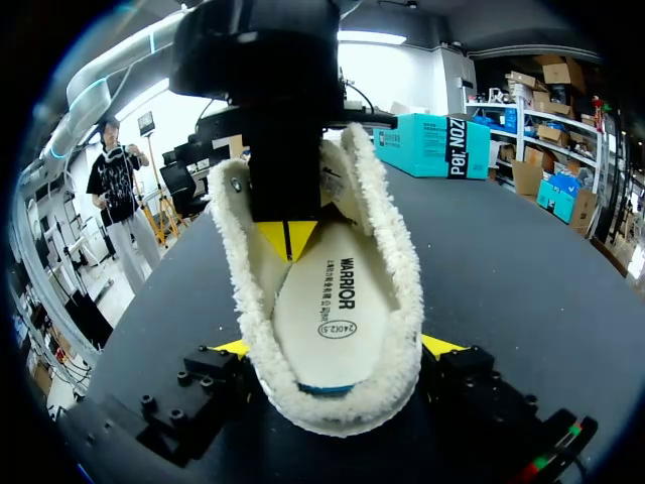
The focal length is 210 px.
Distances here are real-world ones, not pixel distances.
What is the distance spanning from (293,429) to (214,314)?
4.12 inches

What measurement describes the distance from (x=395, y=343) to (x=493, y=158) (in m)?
2.262

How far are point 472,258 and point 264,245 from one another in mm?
175

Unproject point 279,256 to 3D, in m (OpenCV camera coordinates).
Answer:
(-0.040, -0.001, 0.144)

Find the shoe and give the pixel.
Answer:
(332, 403)

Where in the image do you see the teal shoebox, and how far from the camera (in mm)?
[439,140], 364 mm

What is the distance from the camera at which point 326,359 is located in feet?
0.227

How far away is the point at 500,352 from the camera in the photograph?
0.088 m

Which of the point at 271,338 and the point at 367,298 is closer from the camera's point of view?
the point at 271,338

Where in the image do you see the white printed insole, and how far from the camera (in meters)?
(323, 308), 0.095 meters

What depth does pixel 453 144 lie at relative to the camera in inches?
14.50

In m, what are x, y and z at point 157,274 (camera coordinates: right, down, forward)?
(-0.222, 0.021, 0.192)

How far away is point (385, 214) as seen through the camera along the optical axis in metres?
0.086

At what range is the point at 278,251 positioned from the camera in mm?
143

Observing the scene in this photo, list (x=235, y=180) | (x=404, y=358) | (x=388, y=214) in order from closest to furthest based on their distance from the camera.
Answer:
(x=404, y=358) → (x=388, y=214) → (x=235, y=180)

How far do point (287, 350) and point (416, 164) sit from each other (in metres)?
0.441

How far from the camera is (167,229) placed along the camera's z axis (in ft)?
7.748

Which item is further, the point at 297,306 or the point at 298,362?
the point at 297,306

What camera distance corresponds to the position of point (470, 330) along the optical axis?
0.351 ft

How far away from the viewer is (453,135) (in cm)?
35.6
